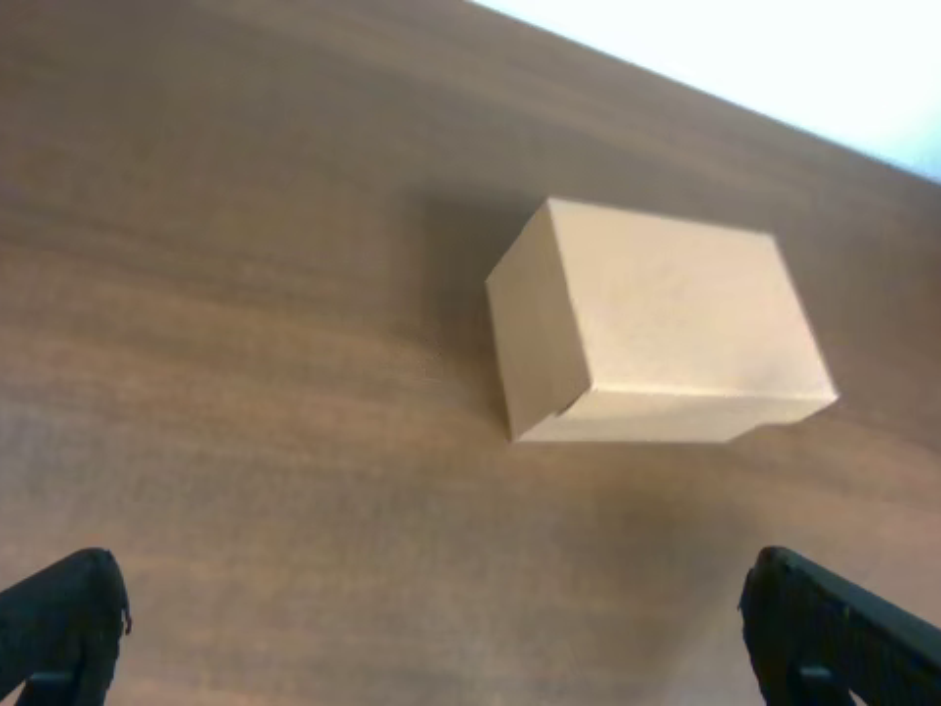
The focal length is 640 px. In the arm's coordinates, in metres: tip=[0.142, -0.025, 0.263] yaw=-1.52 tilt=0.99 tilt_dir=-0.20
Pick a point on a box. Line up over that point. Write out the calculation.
Box: at (657, 344)
Going straight down, the gripper lands at: (250, 656)
Error right in the image ≈ 0.206 m
Error up in the image ≈ 0.173 m
Image right, in the arm's axes = (cos(yaw), sin(yaw)) = (cos(-1.52), sin(-1.52)) = (0.051, -0.999)
Image up, in the arm's axes = (-sin(yaw), cos(yaw)) = (0.999, 0.051)
Move = error right × image right + error up × image up = 0.206 × (0.051, -0.999) + 0.173 × (0.999, 0.051) = (0.183, -0.197) m
New position = tip + move = (0.142, -0.025) + (0.183, -0.197) = (0.325, -0.222) m
Length of the move = √(0.183² + (-0.197)²) = 0.269 m
Lined up to begin with (within 0.02 m)? 0.269 ≥ 0.02, so no
